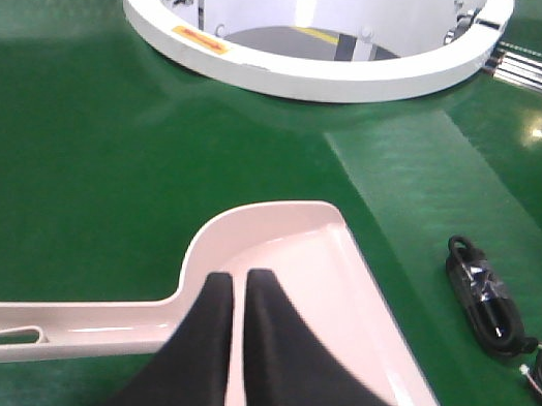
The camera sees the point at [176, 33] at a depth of 0.608 m.
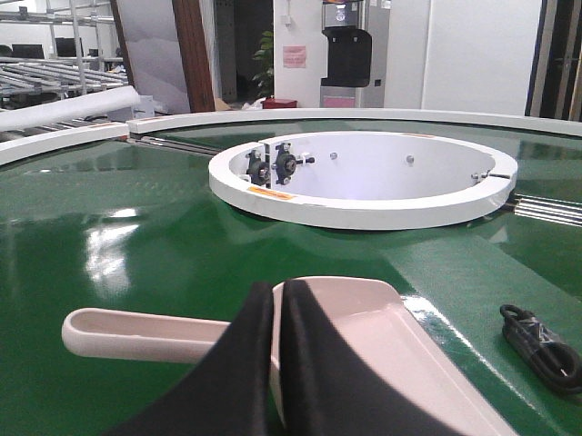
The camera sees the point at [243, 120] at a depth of 1.665 m.
